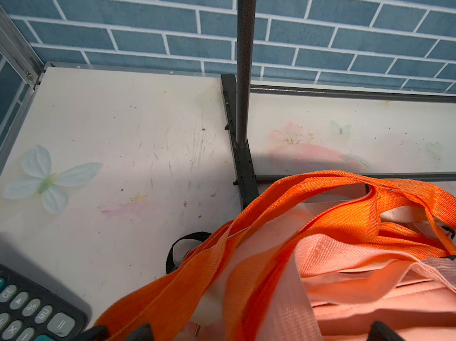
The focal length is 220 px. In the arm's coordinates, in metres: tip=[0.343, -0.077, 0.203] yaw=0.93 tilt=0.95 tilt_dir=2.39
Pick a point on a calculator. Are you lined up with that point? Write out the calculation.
Calculator: at (5, 316)
Spot straight below the gripper: (235, 321)
Offset right in the picture ~ -0.233 m
Offset up in the picture ~ 0.005 m
Picture right, in the arm's axes = (cos(yaw), sin(yaw)) = (cos(0.93), sin(0.93)) = (0.598, 0.802)
Picture up, in the arm's axes = (-sin(yaw), cos(yaw)) = (-0.802, 0.598)
Move = offset right * picture right + offset up * picture up = -0.233 * (0.598, 0.802) + 0.005 * (-0.802, 0.598) = (-0.143, -0.184) m
New position = tip + move = (0.343, -0.077) + (-0.143, -0.184) = (0.200, -0.261) m
Length of the move = sqrt((-0.143)**2 + (-0.184)**2) = 0.233 m
Lined up (within 0.02 m)? 0.233 >= 0.02, so no
